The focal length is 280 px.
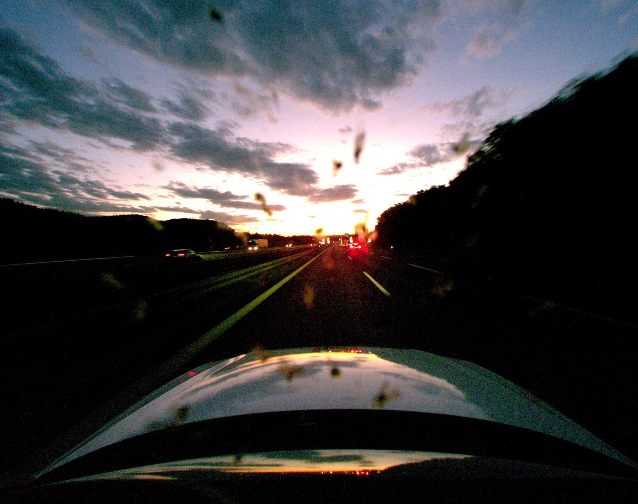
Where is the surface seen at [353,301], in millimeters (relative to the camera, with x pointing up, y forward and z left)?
(-1286, 7296, -905)

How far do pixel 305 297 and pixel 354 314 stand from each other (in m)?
2.15

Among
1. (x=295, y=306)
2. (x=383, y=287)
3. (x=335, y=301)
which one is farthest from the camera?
(x=383, y=287)

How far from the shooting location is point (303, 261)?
78.5ft

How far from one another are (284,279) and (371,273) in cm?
422

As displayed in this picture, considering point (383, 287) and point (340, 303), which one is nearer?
point (340, 303)

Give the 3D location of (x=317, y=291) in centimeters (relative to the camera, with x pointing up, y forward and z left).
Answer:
(-124, 887, 3)

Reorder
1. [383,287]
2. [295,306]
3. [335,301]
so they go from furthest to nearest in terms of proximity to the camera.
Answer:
[383,287], [335,301], [295,306]

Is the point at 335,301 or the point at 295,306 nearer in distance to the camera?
the point at 295,306

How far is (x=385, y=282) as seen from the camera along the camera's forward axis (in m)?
10.4

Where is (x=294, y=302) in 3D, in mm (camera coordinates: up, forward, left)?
(-1303, 7302, 643)

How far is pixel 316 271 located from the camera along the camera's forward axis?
15.3 m

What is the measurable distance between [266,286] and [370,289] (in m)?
3.73

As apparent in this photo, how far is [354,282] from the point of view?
10.6 metres

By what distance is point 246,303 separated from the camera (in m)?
7.36

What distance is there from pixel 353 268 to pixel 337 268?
93cm

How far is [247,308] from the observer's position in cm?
670

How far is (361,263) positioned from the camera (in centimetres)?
1957

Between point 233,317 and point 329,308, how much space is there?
2.11 metres

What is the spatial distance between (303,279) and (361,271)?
4324 mm

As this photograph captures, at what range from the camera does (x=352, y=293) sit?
8.45 meters

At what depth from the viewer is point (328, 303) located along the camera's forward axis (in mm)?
7030
